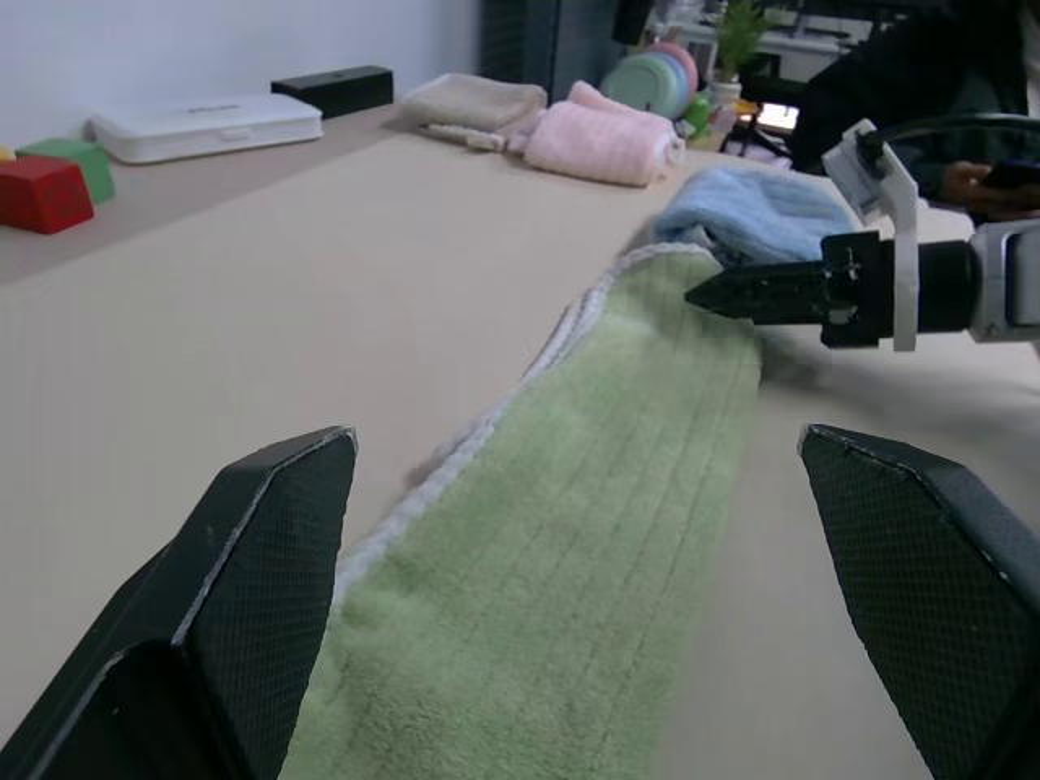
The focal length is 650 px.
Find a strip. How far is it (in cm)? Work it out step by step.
Location: (569, 554)
Opposite edges: (413, 490), (705, 576)
Size in pixels = √((705 - 413)² + (576 - 490)²) = 304 px
Physical size ≈ 11.0 cm
Distance = focal length × physical size / size in pixels = 650 × 11.0 / 304 = 23.5 cm
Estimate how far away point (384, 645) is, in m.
0.187
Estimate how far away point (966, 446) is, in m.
0.319
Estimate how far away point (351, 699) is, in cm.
17.2
